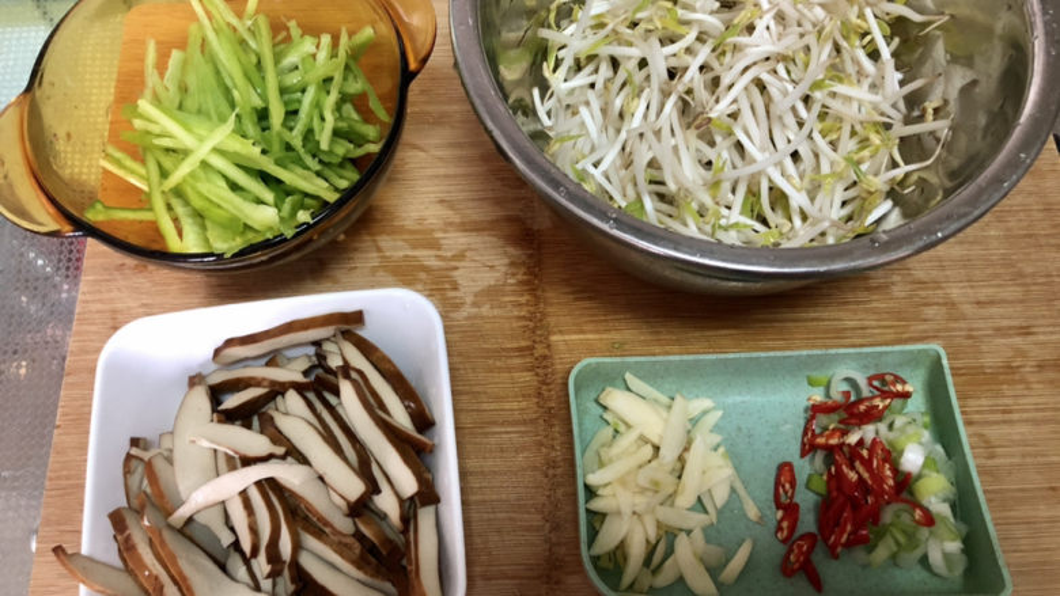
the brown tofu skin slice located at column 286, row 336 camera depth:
16.1 inches
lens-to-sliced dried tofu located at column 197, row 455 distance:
15.2 inches
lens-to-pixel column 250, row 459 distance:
15.1 inches
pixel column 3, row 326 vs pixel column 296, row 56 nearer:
pixel column 296, row 56
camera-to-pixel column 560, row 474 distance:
16.5 inches
